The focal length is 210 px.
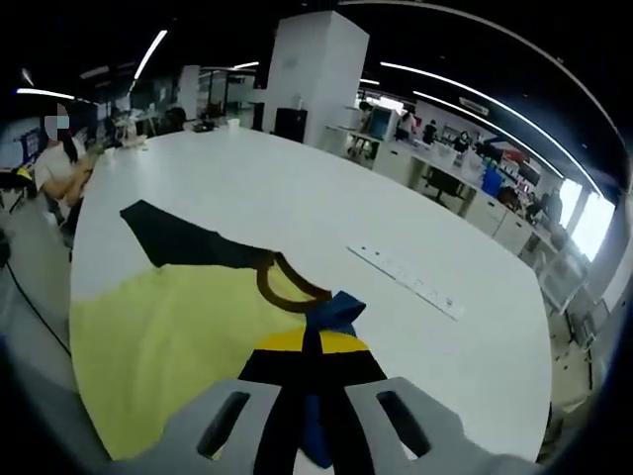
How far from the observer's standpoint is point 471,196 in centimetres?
180.4

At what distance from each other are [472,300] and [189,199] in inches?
30.52

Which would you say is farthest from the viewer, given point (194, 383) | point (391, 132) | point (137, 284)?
point (391, 132)

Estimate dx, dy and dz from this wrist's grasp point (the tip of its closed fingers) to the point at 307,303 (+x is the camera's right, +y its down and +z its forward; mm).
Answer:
(-20, 45, 187)

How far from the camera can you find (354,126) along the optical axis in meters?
2.291

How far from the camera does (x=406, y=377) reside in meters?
0.234

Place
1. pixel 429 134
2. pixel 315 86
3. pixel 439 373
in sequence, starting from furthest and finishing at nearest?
pixel 429 134, pixel 315 86, pixel 439 373

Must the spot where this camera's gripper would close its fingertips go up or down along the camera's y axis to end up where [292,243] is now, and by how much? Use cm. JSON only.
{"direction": "up", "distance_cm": 4.4}

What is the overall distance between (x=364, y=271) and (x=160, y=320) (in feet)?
1.224

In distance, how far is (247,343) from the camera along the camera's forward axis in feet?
0.808

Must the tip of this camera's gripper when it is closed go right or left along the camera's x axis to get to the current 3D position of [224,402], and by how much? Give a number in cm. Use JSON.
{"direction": "left", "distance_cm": 3.9}

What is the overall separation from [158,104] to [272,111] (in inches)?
163.94

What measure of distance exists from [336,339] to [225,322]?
0.226 m

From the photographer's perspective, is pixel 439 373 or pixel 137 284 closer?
pixel 439 373

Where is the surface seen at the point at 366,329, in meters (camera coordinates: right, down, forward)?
(0.085, 0.142, 0.299)

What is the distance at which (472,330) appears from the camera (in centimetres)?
30.5

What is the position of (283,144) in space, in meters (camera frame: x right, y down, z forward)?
(-0.164, -0.530, 1.097)

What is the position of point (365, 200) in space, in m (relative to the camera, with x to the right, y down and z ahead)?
(0.175, -0.126, 0.671)

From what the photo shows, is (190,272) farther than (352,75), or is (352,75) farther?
(352,75)

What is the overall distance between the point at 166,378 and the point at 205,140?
126.1 cm

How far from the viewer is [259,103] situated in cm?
291.1

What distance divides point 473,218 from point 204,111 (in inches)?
269.02

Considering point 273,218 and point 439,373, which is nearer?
point 439,373

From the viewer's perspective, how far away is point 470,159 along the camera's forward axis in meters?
1.596

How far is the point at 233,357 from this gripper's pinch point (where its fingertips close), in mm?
178

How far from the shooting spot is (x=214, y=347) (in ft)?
0.752

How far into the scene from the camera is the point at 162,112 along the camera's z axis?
389.3 cm
